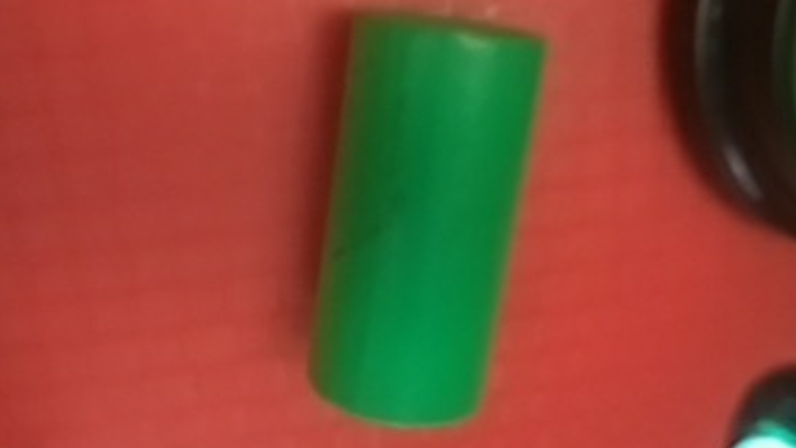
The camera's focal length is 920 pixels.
Looking at the cylinder, how wide is it? Report lengths in centimeters.
=> 2.8 cm
Need to know how long the cylinder is before moving on. Report lengths in centimeters.
=> 6.1 cm
i need the depth for the cylinder
Report lengths in centimeters.
=> 13.1 cm
